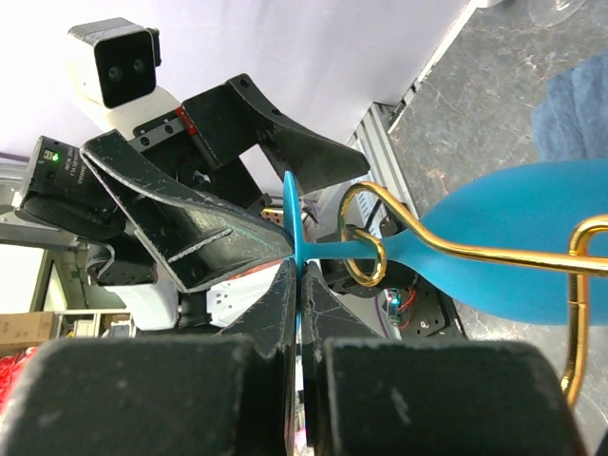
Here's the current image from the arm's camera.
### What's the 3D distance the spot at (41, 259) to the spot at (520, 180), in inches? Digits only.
171.1

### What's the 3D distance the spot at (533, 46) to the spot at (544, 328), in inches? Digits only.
11.5

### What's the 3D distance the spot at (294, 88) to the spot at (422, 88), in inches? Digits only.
8.2

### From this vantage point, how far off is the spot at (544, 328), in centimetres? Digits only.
35.9

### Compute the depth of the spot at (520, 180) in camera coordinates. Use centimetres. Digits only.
17.3

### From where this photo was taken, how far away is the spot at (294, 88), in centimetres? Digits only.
62.3

